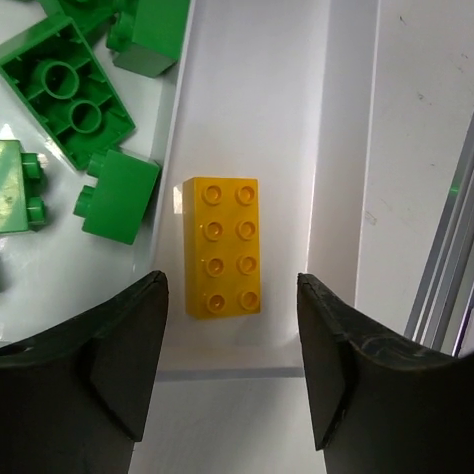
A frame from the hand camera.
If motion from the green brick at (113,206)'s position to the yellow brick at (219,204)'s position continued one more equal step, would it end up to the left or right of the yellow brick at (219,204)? right
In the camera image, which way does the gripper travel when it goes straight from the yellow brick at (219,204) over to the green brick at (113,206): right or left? left
